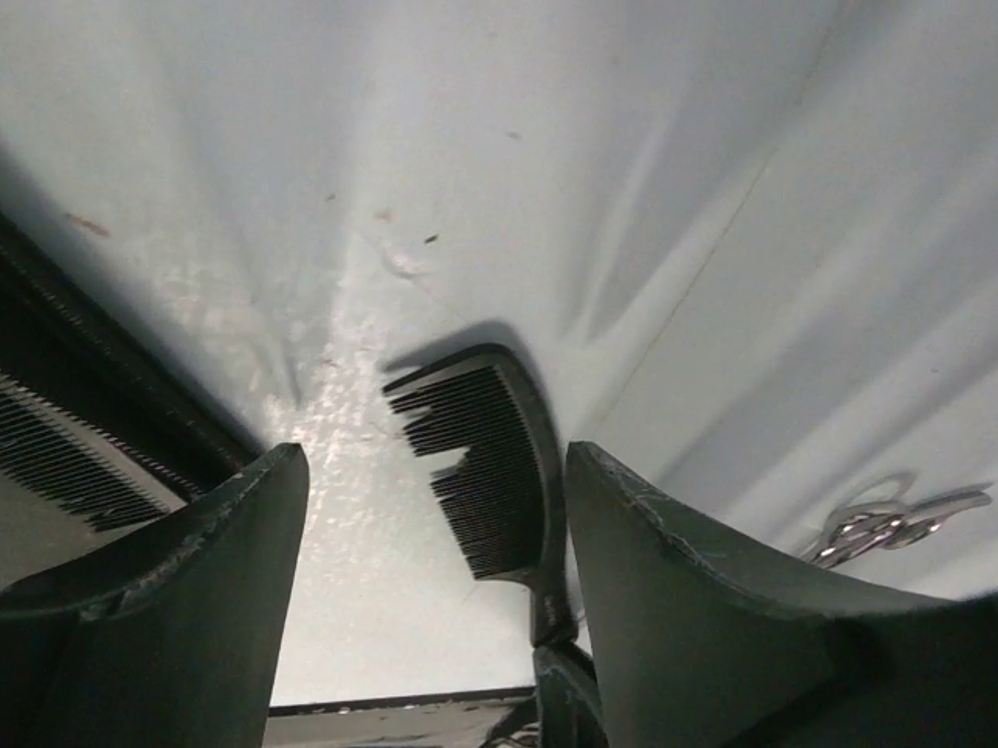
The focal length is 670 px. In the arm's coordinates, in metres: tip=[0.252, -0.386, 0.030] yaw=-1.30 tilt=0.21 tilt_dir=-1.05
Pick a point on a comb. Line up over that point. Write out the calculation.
Comb: pixel (470, 401)
Going straight down, the gripper lands at: (419, 407)
Gap right in the image: about 0.012 m
Gap up in the image: about 0.000 m
Image right, in the arm's axes = (cos(yaw), sin(yaw)) = (cos(-1.30), sin(-1.30)) = (0.267, -0.964)
Image up, in the arm's axes = (-sin(yaw), cos(yaw)) = (0.964, 0.267)
Move = gap right * image right + gap up * image up = 0.012 * (0.267, -0.964) + 0.000 * (0.964, 0.267) = (0.003, -0.012) m
New position = tip + move = (0.252, -0.386) + (0.003, -0.012) = (0.255, -0.398) m
Length of the move = sqrt(0.003^2 + (-0.012)^2) = 0.012 m
Lined up already (within 0.02 m)? 0.012 < 0.02, so yes
